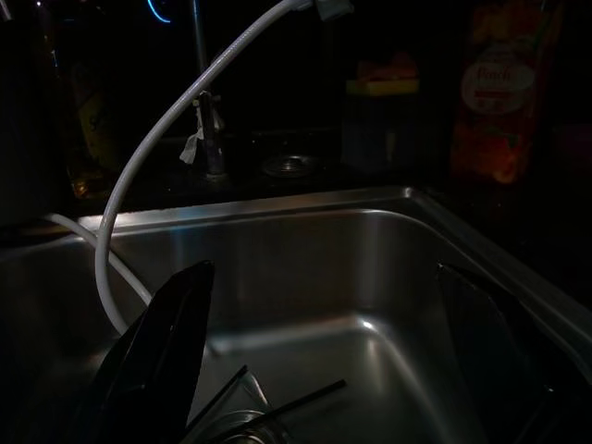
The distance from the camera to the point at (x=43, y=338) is 426 millimeters.
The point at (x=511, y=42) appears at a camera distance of 394 millimeters.
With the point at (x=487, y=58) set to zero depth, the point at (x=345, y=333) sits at 103 millimeters.
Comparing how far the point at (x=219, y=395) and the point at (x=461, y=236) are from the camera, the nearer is the point at (x=461, y=236).
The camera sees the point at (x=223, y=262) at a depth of 472 millimeters.
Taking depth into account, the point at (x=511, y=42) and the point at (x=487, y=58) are 26 millimeters apart.
